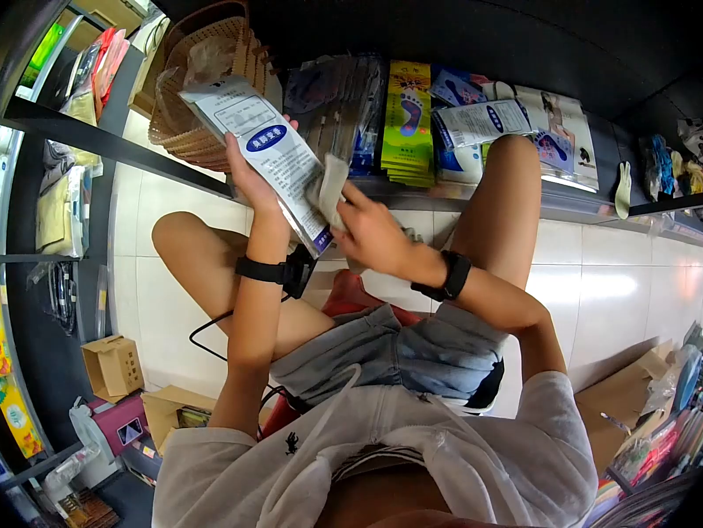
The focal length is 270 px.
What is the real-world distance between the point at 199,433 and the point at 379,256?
0.26m

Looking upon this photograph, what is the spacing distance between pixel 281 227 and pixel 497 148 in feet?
1.10

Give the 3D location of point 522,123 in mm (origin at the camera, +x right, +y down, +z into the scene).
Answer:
(405, -329, 481)

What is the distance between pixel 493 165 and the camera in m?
0.35

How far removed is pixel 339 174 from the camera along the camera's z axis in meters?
0.30

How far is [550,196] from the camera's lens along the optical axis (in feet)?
1.71

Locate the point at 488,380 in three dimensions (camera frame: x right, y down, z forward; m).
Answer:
(0.208, 0.177, 0.344)

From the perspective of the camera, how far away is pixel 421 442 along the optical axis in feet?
0.59

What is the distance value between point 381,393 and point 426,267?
0.529 ft

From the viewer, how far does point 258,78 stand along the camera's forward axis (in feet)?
1.27

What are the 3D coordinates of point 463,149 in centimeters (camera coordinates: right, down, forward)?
(23.8, -23.8, 49.8)

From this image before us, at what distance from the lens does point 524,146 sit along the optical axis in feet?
1.02

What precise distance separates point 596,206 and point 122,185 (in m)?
1.83

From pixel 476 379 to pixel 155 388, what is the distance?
1.25m

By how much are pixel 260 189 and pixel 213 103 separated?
0.13 m

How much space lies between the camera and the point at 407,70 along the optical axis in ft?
1.62

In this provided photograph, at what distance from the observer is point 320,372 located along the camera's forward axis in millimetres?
368

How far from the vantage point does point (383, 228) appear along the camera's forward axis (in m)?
0.29
